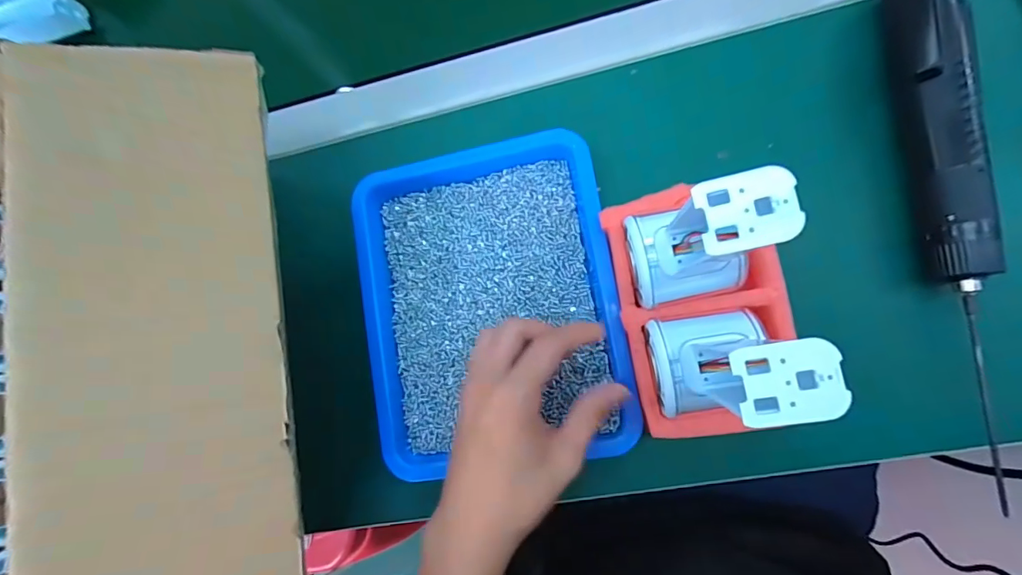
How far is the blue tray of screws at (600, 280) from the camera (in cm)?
31.6
